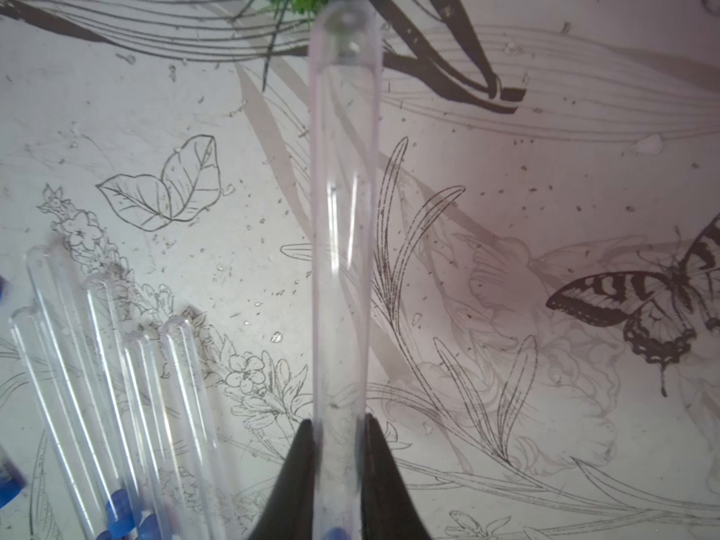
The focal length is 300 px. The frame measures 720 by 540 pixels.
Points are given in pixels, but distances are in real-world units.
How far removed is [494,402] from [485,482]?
4.3 centimetres

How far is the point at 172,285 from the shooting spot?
0.487 ft

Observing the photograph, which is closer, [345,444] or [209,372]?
[345,444]

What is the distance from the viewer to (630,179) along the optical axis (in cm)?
12.8

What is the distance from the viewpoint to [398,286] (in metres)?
0.142

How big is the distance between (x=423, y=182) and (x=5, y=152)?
208 millimetres

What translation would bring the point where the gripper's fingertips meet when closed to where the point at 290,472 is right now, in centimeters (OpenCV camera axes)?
(-1.0, -0.4, -2.4)

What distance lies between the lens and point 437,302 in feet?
0.469

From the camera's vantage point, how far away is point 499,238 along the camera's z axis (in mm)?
136

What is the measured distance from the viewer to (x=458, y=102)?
4.93 inches

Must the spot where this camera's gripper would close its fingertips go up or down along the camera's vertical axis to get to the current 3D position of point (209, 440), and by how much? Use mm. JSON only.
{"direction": "down", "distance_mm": 41}

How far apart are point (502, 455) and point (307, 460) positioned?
124 millimetres

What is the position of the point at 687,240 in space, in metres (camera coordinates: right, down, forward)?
(0.131, -0.011, 0.132)

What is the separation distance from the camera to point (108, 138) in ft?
0.443

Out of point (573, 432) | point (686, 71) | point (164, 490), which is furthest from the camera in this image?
point (164, 490)

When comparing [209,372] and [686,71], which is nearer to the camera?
[686,71]

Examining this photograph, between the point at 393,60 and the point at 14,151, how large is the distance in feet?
0.622

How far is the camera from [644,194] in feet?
0.424

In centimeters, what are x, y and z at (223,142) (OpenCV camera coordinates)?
(-6.3, -5.4, 13.3)

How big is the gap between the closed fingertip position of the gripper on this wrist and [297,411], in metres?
0.071

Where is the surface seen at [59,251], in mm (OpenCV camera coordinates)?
(-159, -9, 148)

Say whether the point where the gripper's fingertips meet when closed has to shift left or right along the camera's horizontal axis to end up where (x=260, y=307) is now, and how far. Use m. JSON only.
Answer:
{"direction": "left", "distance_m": 0.043}

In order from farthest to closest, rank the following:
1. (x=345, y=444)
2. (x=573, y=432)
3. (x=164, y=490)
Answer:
(x=164, y=490)
(x=573, y=432)
(x=345, y=444)

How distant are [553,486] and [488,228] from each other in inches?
4.94

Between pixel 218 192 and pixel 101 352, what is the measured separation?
111 millimetres

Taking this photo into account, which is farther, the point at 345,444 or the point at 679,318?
the point at 679,318

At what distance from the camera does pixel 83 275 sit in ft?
0.491
